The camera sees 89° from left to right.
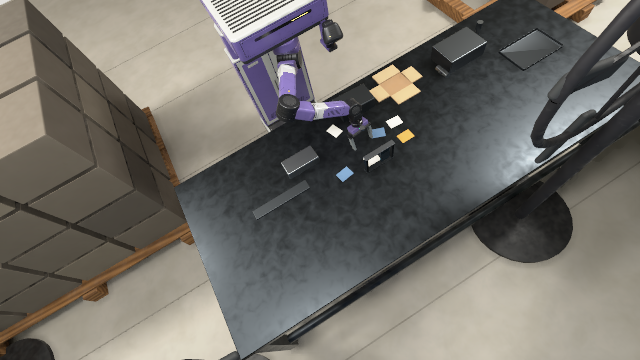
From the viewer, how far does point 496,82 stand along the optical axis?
6.193ft

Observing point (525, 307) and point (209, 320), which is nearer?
point (525, 307)

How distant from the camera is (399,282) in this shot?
229.3 centimetres

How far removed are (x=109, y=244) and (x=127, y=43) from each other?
2929 millimetres

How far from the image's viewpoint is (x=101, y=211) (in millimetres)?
2057

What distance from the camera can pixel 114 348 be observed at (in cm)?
242.2

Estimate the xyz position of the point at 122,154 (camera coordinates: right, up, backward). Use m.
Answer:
(-1.331, 0.172, -2.182)

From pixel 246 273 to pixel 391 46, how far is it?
106.77 inches

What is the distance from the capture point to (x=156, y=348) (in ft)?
7.781

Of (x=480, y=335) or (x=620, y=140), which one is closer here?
(x=480, y=335)

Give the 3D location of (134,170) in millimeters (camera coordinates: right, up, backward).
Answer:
(-1270, 65, -2217)

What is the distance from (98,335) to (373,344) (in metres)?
2.086

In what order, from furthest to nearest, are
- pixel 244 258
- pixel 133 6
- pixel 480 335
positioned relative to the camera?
pixel 133 6 → pixel 480 335 → pixel 244 258

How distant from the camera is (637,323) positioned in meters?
1.965

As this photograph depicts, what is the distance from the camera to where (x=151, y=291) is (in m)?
2.572

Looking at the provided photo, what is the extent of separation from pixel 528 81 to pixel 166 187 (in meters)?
2.624

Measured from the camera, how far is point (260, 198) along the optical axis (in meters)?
1.809

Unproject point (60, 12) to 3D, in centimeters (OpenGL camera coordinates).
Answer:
(-374.1, 241.5, -466.8)

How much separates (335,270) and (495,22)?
187.4 centimetres

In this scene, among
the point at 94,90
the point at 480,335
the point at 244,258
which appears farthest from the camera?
the point at 94,90

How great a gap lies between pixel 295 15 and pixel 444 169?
3.475ft

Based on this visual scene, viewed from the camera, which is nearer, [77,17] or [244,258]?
[244,258]

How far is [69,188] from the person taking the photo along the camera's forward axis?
1.804m
